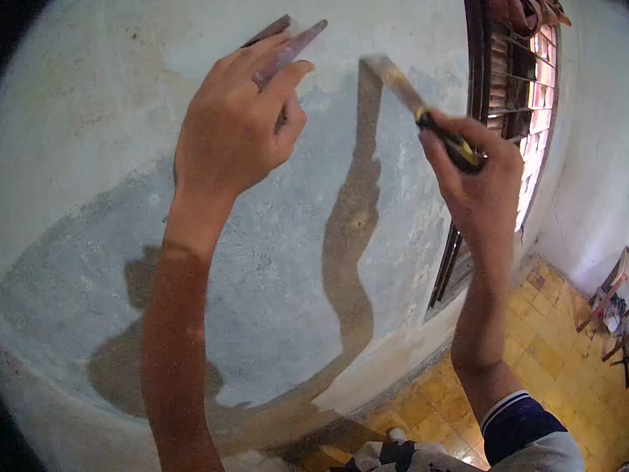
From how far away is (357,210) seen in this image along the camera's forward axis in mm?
318

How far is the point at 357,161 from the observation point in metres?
0.274

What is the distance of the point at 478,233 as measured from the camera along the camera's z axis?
0.156 metres

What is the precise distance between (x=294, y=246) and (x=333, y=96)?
0.182m

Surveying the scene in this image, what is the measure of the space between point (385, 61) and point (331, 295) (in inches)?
13.67

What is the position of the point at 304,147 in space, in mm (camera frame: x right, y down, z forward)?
(-11, -91, 236)

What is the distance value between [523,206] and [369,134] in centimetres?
105.3

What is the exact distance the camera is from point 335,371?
1.999ft

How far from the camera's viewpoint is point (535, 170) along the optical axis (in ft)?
2.282

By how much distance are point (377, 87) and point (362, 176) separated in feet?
0.372

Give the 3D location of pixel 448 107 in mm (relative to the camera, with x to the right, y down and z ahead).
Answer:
(198, -198, 287)

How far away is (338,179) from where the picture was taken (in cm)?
27.5

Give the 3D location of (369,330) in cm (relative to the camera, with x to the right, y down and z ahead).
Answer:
(13.1, 23.3, 55.1)

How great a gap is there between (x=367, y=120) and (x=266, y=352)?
403 mm

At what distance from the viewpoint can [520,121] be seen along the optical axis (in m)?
0.474

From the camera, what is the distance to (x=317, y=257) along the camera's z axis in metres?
0.329

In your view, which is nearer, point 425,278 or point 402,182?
point 402,182

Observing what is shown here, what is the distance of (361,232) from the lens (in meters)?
0.348

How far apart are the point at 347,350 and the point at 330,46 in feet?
1.986
